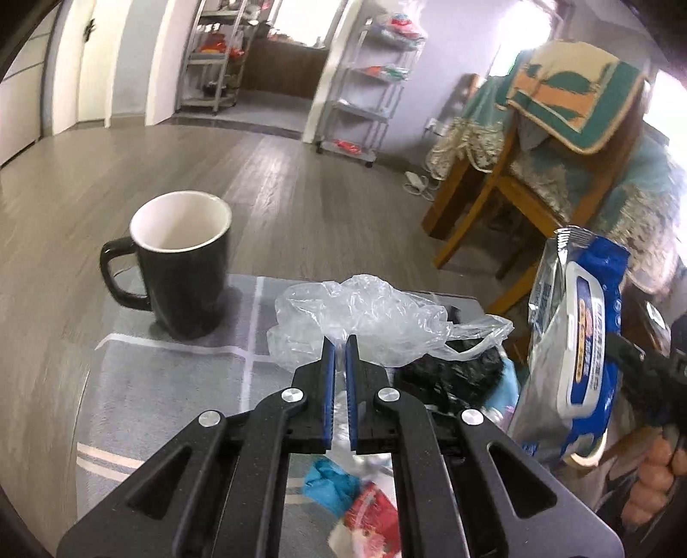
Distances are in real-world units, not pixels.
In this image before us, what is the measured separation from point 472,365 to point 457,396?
1.56 inches

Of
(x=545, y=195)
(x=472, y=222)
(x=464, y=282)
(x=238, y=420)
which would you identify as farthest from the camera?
(x=464, y=282)

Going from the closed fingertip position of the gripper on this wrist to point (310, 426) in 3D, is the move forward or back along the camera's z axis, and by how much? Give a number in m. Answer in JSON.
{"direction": "back", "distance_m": 0.064}

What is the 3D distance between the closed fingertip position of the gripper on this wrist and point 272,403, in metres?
0.061

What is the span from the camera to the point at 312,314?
0.138 m

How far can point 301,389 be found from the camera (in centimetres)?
8.3

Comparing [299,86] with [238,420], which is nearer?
[238,420]

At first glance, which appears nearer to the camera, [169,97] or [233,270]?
[233,270]

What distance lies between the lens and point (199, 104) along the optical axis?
1498mm

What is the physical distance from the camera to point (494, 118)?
0.657m

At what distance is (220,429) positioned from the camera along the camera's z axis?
0.061 metres

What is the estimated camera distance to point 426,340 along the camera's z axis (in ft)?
0.445

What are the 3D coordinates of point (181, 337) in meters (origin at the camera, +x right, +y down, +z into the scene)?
(-0.150, 0.053, 0.214)

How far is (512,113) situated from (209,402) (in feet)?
3.047

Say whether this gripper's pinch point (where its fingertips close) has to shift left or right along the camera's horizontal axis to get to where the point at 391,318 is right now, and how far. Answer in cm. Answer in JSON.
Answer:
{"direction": "right", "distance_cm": 2.7}

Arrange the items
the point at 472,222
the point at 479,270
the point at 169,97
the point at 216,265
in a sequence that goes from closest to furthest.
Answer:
the point at 216,265 → the point at 472,222 → the point at 479,270 → the point at 169,97

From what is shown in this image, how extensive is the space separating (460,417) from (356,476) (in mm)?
126

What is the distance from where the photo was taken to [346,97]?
1280 millimetres

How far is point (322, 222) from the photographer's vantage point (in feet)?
2.864

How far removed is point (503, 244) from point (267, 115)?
1.993 metres

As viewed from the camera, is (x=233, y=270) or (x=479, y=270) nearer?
(x=233, y=270)

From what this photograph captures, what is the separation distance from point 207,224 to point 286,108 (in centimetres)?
260.2

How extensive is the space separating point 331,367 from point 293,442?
1.41 inches

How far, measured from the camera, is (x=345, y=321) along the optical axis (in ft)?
0.441

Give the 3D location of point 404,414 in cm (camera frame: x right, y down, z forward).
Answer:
(1.8, 3.9, 6.8)

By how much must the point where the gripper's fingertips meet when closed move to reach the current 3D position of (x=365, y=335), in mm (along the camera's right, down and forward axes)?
(12, -8, -1)

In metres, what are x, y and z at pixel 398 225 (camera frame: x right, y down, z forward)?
(0.231, -0.222, 1.025)
